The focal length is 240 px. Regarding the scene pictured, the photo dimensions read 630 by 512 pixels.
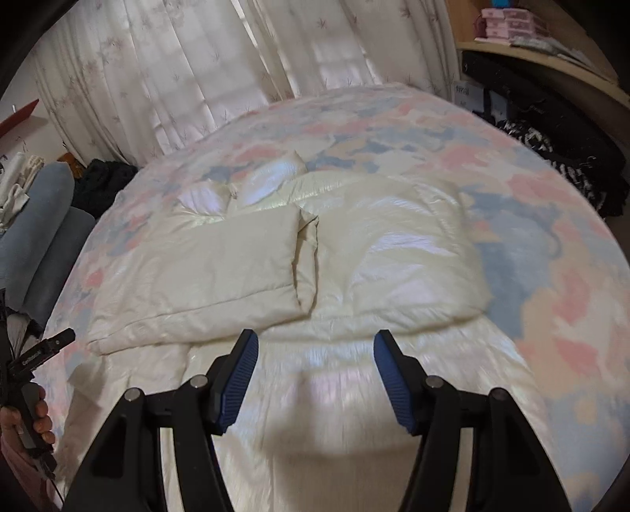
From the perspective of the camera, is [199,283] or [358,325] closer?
[358,325]

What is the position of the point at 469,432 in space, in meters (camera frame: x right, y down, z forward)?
(0.098, 0.103, 0.105)

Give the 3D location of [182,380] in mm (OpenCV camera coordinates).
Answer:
(-129, 106, 190)

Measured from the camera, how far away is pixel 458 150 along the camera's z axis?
0.35 metres

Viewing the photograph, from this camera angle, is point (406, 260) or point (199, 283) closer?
point (406, 260)

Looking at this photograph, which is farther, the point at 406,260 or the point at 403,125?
the point at 403,125

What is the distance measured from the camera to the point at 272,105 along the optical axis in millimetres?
961

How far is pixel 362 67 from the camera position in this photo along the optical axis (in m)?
0.89

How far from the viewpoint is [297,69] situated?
88.8 centimetres

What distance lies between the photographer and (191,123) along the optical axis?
40.92 inches

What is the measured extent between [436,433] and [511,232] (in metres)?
0.28

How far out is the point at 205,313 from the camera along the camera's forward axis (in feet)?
0.66

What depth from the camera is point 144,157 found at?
106.4cm

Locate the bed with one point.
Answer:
(551, 244)

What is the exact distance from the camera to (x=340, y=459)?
0.12 m

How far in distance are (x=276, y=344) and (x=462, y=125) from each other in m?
0.58

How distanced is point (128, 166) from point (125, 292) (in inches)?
51.17

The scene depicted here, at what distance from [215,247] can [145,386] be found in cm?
17.5
